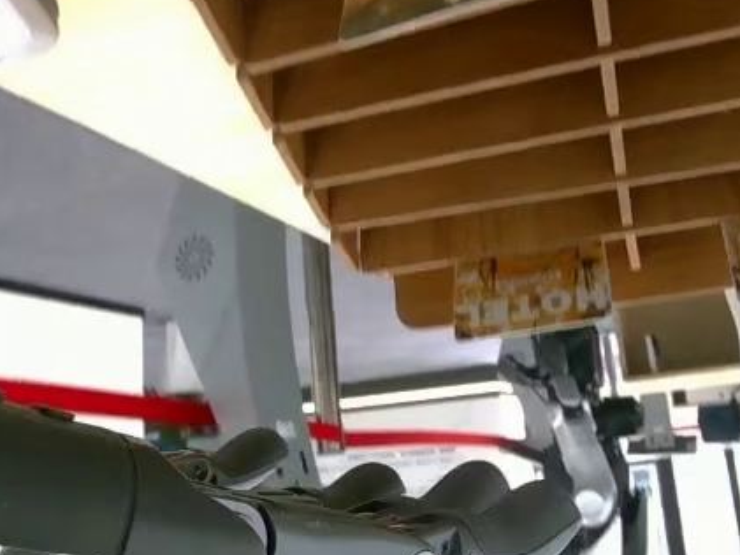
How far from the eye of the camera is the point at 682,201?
26.2cm

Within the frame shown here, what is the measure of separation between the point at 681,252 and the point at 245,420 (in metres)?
1.197

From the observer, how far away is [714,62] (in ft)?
0.723

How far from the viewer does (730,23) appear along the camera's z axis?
0.201 meters

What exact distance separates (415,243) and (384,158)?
5.3cm

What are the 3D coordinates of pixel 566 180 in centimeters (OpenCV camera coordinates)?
(6.5, -3.2, 25.2)

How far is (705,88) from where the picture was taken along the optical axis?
8.62 inches

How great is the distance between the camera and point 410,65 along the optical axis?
0.230 metres

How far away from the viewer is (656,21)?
207 millimetres

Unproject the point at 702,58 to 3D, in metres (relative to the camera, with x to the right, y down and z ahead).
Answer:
(0.097, -0.064, 0.222)

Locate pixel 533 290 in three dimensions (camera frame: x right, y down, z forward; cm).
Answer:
(6.0, 0.5, 27.7)

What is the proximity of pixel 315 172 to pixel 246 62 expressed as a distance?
1.97 inches

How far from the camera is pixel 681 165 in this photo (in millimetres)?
235

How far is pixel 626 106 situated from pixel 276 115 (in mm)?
107

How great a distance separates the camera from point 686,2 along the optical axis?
206mm

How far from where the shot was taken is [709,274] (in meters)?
0.285
